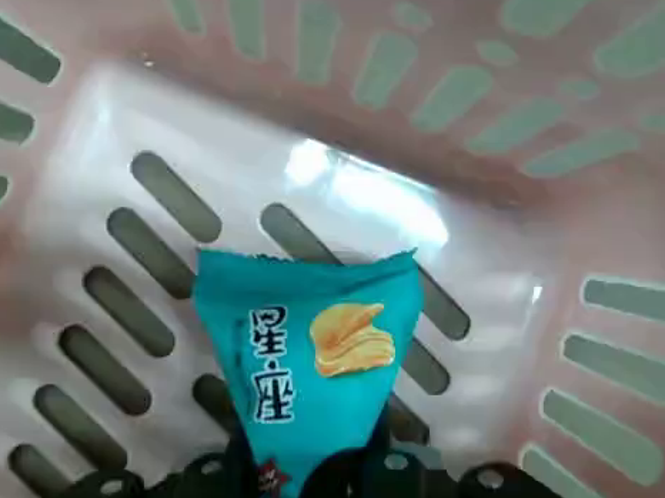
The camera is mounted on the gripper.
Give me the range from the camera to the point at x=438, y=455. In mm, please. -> 163 millimetres
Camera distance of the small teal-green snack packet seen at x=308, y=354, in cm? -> 12.5 centimetres
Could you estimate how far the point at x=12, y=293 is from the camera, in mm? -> 157 millimetres
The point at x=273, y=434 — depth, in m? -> 0.119 metres
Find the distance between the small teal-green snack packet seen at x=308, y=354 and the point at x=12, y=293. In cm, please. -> 9.1 centimetres
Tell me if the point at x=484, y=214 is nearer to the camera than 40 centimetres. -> yes
